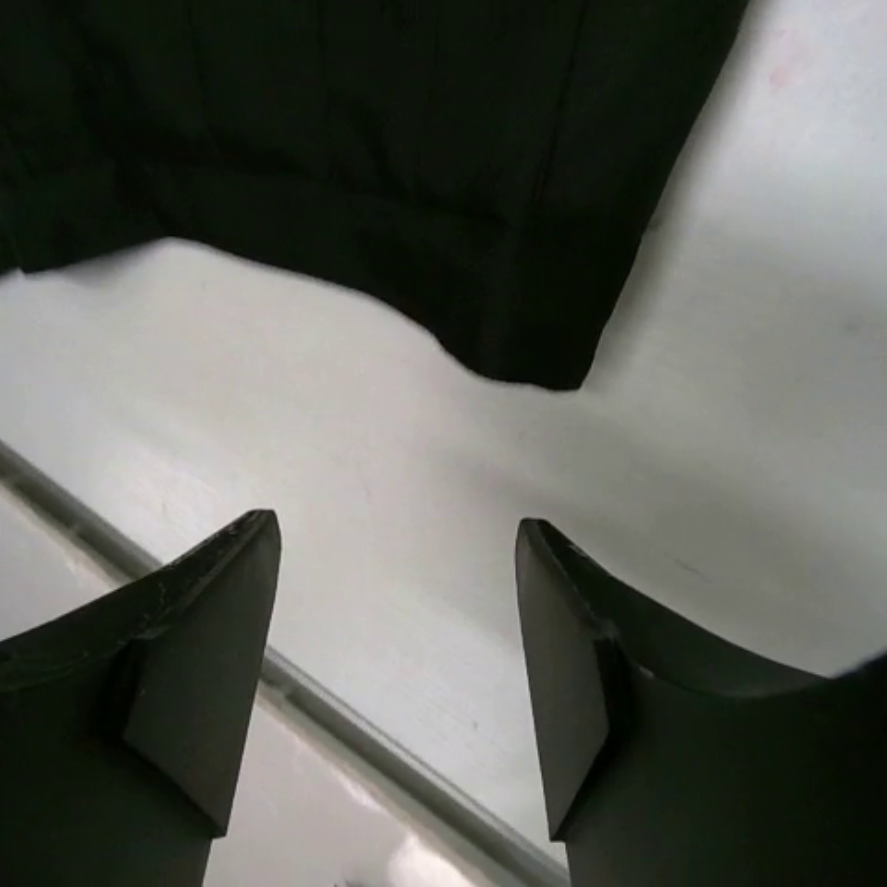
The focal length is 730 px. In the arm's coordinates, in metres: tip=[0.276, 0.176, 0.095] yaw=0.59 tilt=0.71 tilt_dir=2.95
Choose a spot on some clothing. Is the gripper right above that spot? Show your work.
Clothing: at (459, 161)
Where the gripper would land: (550, 415)
Gap right in the picture ~ -0.024 m
Gap up in the picture ~ 0.069 m
Picture right, in the arm's axes = (cos(yaw), sin(yaw)) = (cos(0.59), sin(0.59)) = (0.831, 0.556)
Picture up, in the arm's axes = (-sin(yaw), cos(yaw)) = (-0.556, 0.831)
Move = gap right * picture right + gap up * picture up = -0.024 * (0.831, 0.556) + 0.069 * (-0.556, 0.831) = (-0.058, 0.044) m
Target = tip + move = (0.276, 0.176) + (-0.058, 0.044) = (0.218, 0.220) m
Length of the move = sqrt((-0.058)**2 + 0.044**2) = 0.073 m
Lined up (within 0.02 m)? 0.073 >= 0.02, so no
